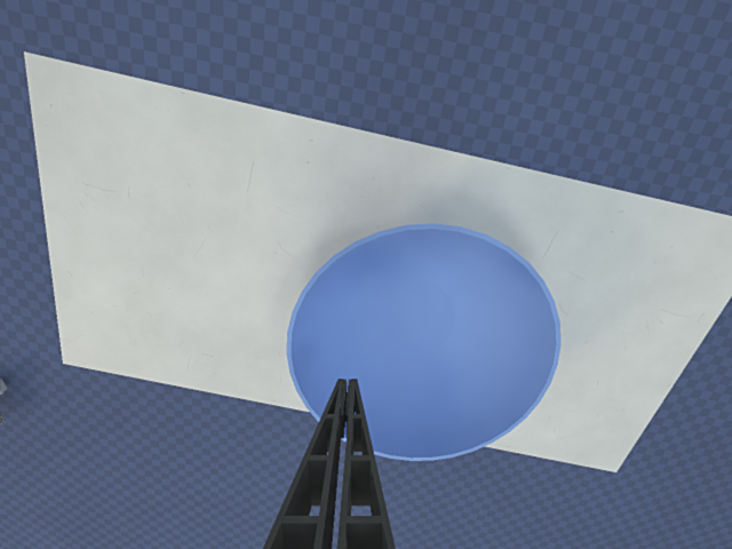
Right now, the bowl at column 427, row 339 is 122 mm from the gripper tips.
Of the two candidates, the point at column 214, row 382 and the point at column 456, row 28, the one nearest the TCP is the point at column 214, row 382.
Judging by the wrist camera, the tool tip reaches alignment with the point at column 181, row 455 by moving down.
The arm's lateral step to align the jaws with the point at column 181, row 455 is 184 mm left.
